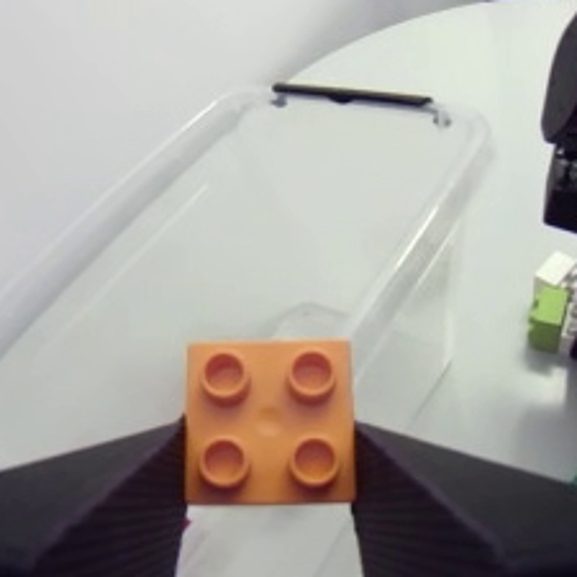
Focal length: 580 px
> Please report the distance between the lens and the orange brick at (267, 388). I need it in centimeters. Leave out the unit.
10.6
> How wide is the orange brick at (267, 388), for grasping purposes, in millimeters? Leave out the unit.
31
